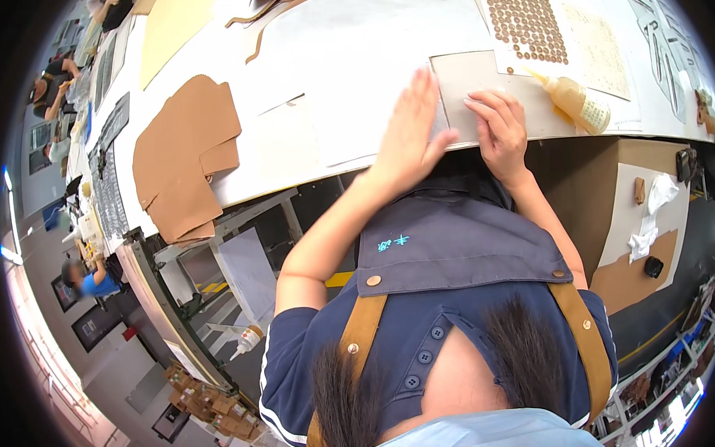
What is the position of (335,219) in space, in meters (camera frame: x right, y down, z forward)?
(-0.030, -0.005, 0.331)

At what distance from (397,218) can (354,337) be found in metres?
0.175

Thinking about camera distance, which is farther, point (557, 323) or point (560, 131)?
point (560, 131)

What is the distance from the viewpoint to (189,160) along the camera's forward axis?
414 millimetres

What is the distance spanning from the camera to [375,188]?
296 mm

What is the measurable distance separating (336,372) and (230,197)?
404 millimetres

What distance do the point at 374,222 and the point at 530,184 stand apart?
24.8cm

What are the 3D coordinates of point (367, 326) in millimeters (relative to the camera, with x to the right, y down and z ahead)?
(8, 96, 211)

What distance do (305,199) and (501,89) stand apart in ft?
3.540

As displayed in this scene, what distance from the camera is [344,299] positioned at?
25.2 cm

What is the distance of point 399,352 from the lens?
0.185 meters

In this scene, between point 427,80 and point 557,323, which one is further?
point 427,80

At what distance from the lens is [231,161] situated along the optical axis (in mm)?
406

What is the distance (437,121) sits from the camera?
12.36 inches

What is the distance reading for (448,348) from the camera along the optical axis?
0.590 ft

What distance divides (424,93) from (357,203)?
0.166 m

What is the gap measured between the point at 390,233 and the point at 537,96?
31.7 centimetres

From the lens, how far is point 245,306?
0.721 meters

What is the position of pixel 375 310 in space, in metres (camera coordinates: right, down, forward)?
(0.016, 0.082, 0.218)

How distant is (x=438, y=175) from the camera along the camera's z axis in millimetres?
441
